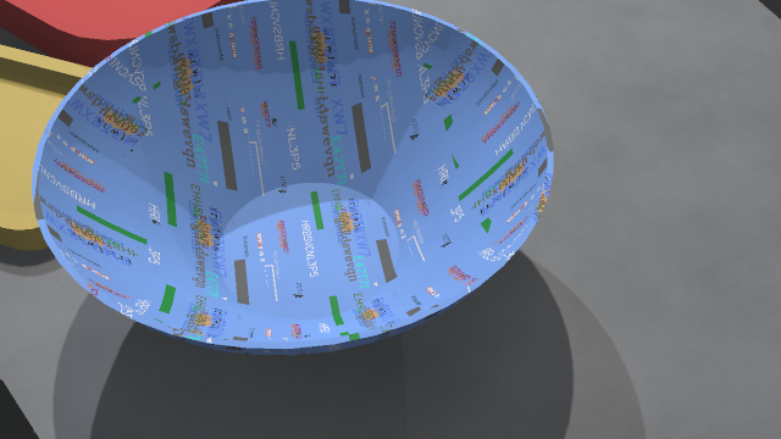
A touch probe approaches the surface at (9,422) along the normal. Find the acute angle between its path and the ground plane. Approx. 0°.
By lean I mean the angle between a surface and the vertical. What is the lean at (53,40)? Approx. 0°.
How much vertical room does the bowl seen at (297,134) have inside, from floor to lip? Approx. 54 millimetres.
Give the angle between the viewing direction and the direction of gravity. Approx. 43°.
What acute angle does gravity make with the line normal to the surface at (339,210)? Approx. 0°.
